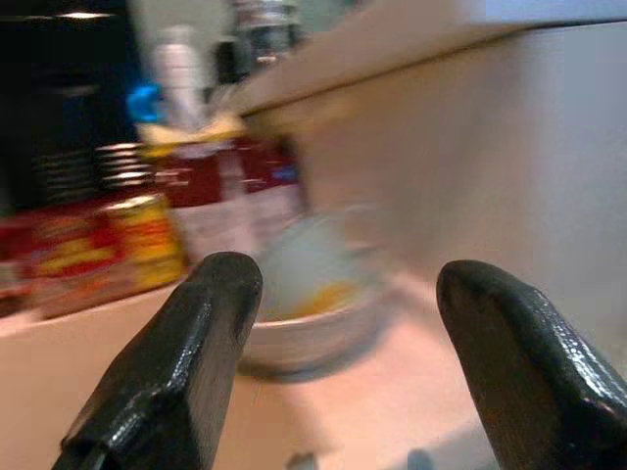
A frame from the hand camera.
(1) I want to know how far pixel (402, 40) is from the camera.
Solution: 232 mm
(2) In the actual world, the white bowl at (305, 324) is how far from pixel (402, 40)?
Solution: 174 mm
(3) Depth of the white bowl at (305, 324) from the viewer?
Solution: 226 mm
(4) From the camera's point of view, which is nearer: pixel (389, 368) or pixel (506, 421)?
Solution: Pixel (506, 421)
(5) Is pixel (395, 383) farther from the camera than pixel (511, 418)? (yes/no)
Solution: Yes
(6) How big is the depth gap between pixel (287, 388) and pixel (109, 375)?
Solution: 206 mm
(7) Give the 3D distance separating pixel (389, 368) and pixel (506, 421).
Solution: 207 mm
